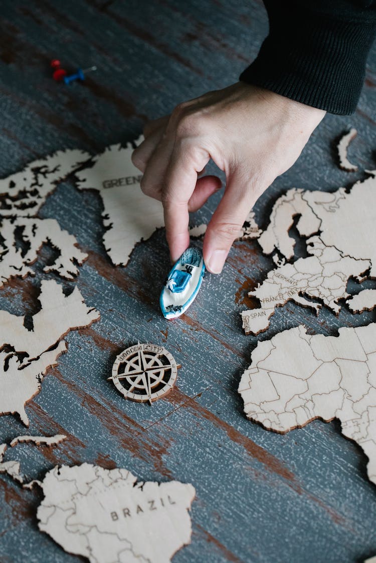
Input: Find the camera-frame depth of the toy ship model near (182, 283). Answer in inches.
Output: Depth: 20.6 inches.
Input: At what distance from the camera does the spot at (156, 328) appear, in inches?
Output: Estimated at 20.8 inches.
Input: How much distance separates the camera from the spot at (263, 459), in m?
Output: Roughly 0.482 meters.
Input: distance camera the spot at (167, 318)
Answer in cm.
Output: 52.5 centimeters.
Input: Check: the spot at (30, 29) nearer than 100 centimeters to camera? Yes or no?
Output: yes
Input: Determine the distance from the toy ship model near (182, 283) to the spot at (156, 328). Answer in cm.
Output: Best guess: 3.3 centimeters.
